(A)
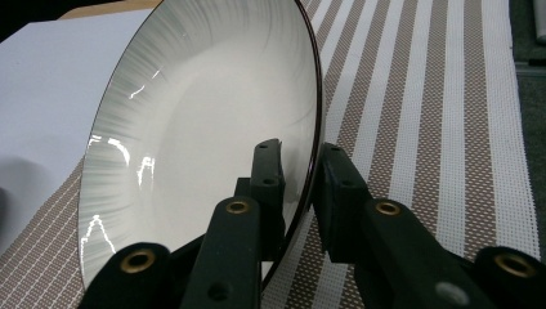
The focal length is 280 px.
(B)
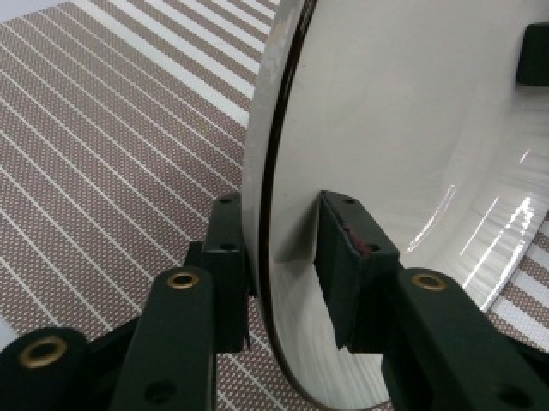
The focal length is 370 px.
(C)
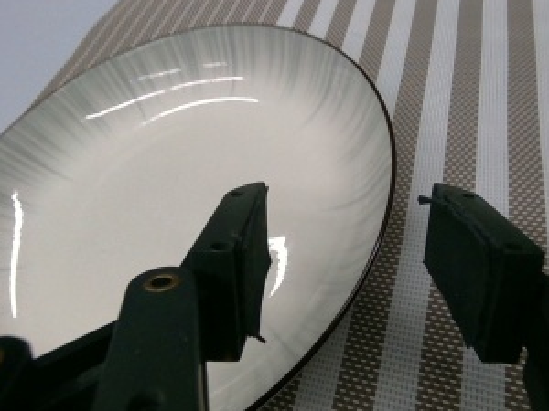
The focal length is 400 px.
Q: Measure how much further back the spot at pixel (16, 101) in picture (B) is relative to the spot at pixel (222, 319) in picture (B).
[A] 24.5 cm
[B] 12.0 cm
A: [B] 12.0 cm
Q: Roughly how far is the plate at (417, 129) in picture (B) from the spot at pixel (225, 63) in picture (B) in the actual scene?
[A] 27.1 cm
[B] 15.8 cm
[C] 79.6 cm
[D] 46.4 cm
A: [B] 15.8 cm
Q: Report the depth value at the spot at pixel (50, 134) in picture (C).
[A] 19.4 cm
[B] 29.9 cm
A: [A] 19.4 cm
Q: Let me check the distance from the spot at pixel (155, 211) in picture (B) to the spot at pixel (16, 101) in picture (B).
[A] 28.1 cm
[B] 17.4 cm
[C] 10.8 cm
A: [C] 10.8 cm
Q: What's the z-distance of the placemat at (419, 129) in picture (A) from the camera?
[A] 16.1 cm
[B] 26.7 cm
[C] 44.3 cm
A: [A] 16.1 cm
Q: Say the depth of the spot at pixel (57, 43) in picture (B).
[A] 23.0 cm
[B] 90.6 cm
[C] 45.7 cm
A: [A] 23.0 cm
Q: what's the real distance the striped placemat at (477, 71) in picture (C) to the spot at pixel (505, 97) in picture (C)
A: 1.9 cm
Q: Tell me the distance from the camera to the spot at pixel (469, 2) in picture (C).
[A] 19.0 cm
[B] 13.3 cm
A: [A] 19.0 cm
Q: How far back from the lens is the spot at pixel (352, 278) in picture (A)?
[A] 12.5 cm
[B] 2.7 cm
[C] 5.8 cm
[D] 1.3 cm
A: [A] 12.5 cm
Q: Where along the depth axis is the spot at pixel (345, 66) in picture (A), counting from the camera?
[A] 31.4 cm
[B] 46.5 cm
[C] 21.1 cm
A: [C] 21.1 cm
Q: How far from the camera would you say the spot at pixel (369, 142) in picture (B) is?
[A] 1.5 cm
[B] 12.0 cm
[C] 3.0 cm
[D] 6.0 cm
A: [B] 12.0 cm
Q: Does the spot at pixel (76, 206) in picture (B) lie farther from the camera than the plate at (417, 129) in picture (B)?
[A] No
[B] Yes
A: [B] Yes
